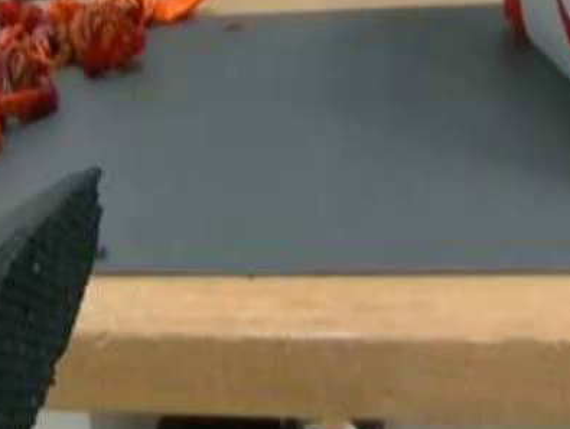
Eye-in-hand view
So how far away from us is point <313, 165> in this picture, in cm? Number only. 29.7
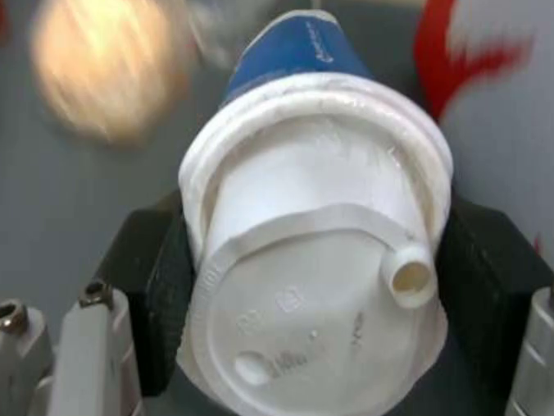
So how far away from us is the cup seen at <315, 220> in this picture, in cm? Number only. 8.7
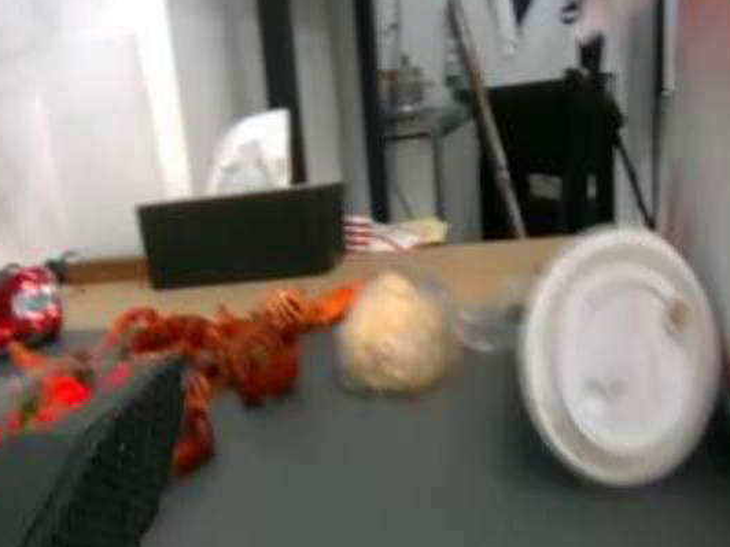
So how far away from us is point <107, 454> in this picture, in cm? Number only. 9.7
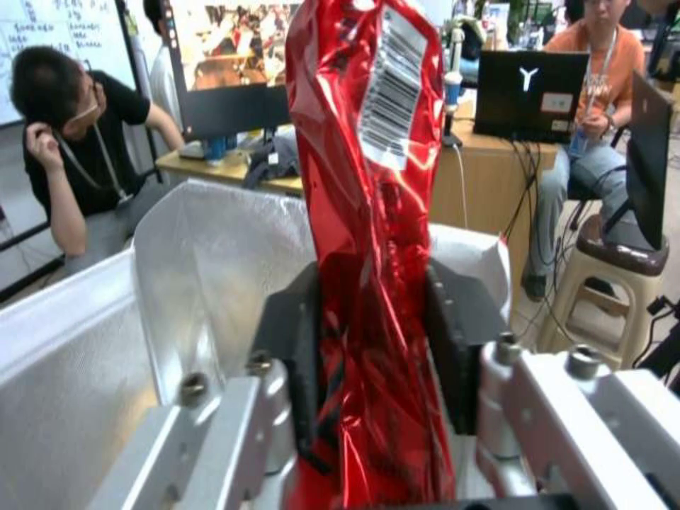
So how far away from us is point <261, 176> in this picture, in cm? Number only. 114.9
